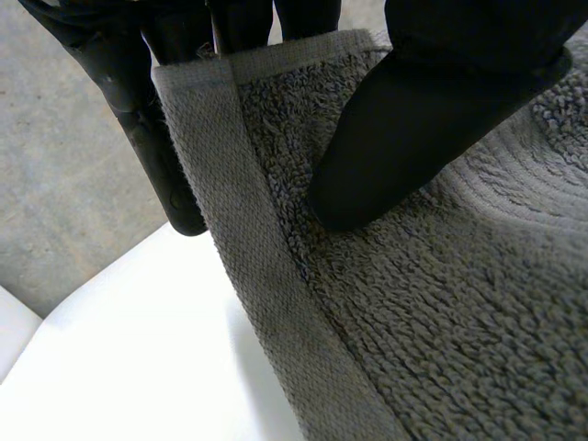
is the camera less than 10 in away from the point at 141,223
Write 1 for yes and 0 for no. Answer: 0
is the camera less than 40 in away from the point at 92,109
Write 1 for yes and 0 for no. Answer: 1
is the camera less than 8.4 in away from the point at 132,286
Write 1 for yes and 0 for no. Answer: 0
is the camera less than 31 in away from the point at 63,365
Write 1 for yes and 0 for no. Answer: 1
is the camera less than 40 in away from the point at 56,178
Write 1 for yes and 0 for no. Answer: 1
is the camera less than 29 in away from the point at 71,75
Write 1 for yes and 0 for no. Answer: 1
